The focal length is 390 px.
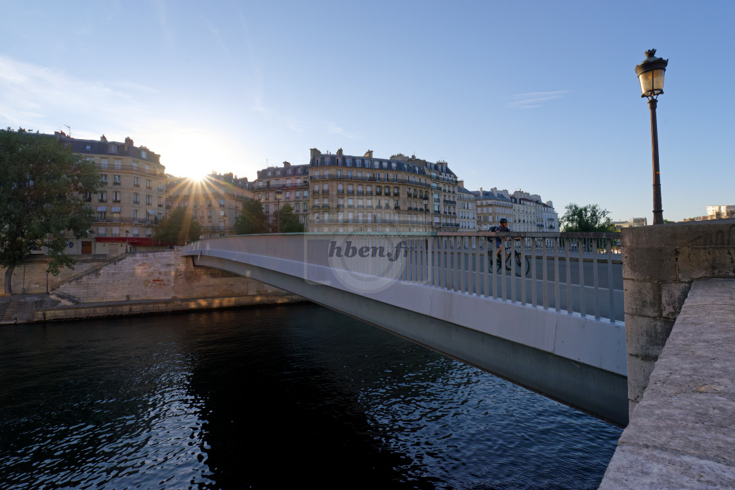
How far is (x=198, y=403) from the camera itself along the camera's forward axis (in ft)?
42.7

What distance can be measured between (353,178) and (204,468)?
51453 mm

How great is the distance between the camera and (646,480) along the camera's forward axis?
966mm

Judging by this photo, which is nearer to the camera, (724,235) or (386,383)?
(724,235)

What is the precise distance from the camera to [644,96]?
6.51 meters

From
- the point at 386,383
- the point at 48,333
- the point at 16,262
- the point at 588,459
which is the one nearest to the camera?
the point at 588,459

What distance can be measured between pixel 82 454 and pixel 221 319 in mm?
17475

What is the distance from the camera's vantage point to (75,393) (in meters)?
13.8

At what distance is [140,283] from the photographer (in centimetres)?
3164

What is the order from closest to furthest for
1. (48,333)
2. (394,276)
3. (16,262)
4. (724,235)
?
(724,235) < (394,276) < (48,333) < (16,262)

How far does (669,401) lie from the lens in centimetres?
141

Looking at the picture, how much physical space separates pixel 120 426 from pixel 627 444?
13805mm

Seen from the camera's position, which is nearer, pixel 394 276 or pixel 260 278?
pixel 394 276

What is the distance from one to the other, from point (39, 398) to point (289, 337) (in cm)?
1086

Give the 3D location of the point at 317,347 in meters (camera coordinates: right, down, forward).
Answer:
(-2.53, 5.18, 19.47)

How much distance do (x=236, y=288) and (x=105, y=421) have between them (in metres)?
22.1

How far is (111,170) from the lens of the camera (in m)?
49.4

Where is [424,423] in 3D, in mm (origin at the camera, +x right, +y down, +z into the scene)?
(1660, 5162, 11188)

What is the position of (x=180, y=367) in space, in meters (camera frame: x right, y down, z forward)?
(-8.13, 5.29, 16.78)

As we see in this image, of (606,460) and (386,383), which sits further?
(386,383)

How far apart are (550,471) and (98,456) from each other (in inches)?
432

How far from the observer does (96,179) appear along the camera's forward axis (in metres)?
37.0

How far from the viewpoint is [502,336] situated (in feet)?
15.7
